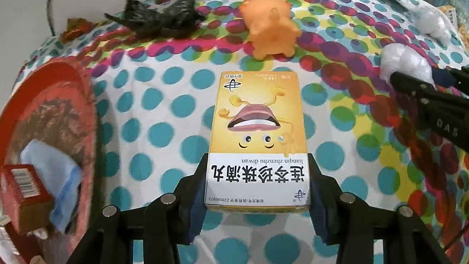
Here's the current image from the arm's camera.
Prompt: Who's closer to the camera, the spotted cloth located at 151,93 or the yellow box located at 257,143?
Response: yellow box

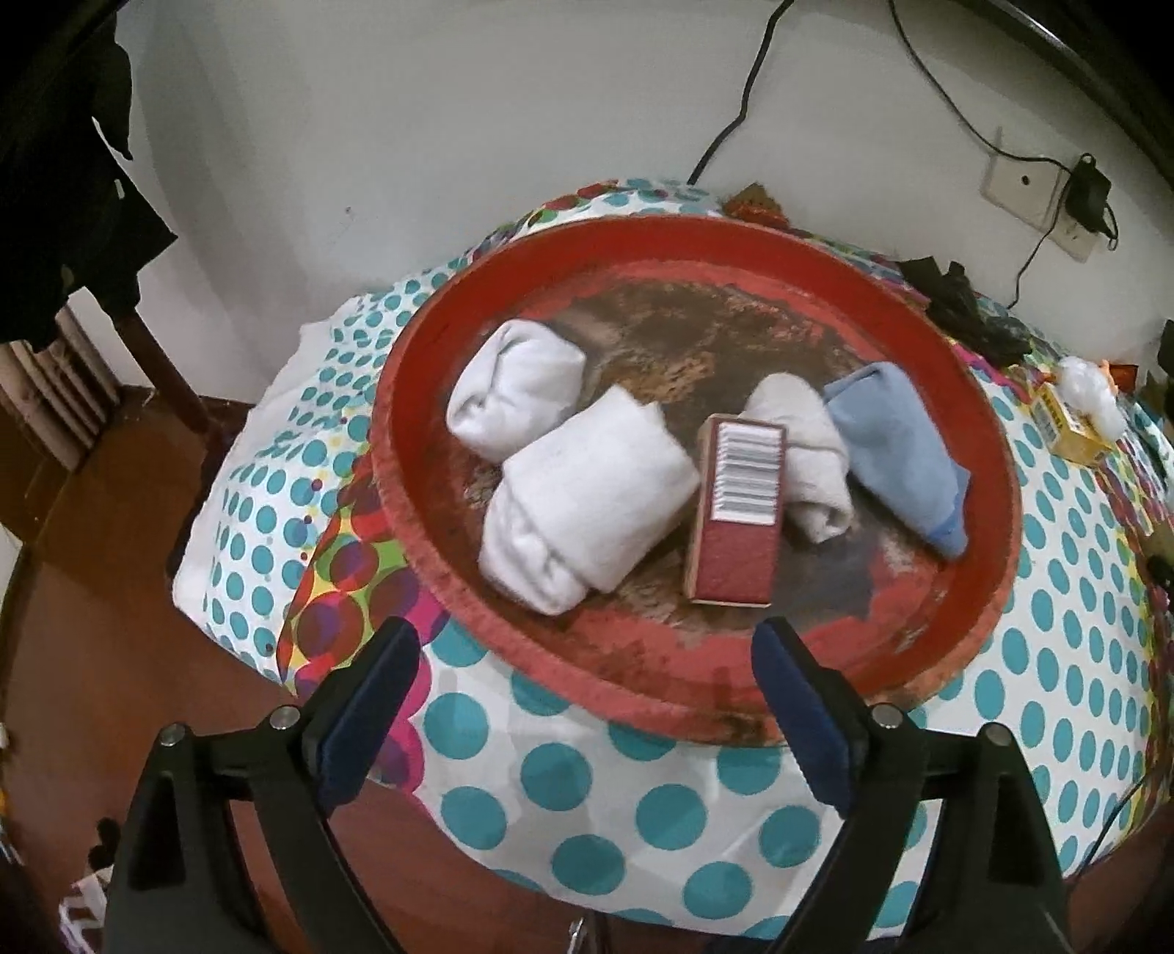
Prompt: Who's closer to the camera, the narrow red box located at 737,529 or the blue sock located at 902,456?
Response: narrow red box

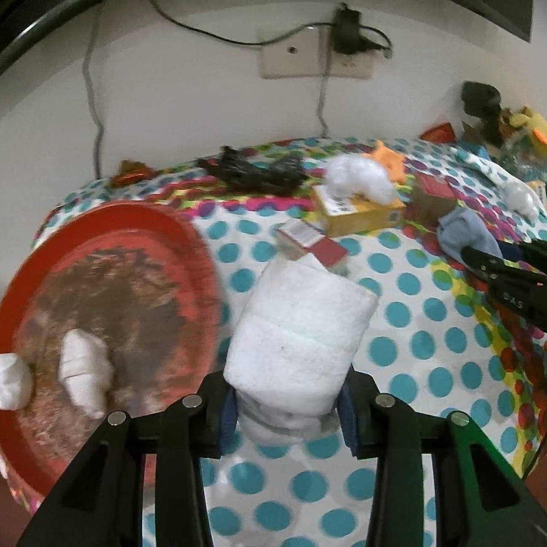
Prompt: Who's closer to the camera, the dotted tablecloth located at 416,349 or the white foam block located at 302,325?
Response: white foam block

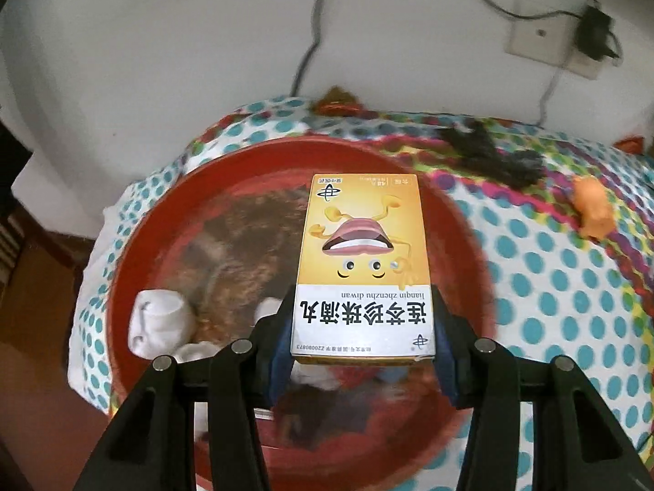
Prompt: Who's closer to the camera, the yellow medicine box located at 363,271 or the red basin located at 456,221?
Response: yellow medicine box

